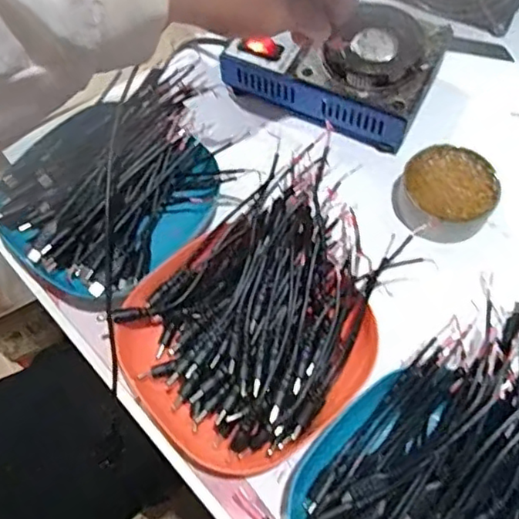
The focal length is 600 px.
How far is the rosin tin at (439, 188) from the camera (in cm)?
41.6
